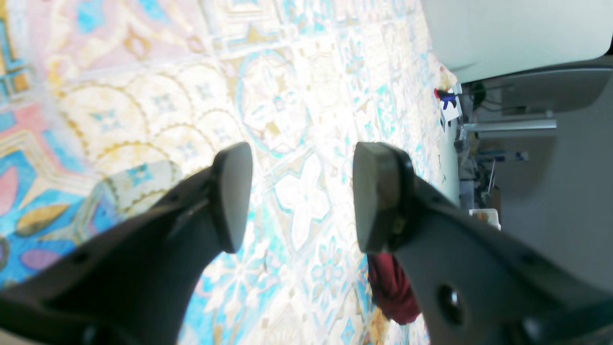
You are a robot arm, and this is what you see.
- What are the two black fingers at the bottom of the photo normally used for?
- Gripping and picking up objects
- From the camera's point of view, which is nearer: the table at pixel x=288, y=95 or point x=403, y=81?
- the table at pixel x=288, y=95
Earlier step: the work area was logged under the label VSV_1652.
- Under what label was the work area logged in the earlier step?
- The work area was logged under the label VSV_1652.
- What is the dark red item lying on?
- The patterned surface
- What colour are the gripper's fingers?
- Black
- What depth would a depth sensor at the camera report for the spot at pixel x=391, y=288? [m] Round it.
- 0.34 m
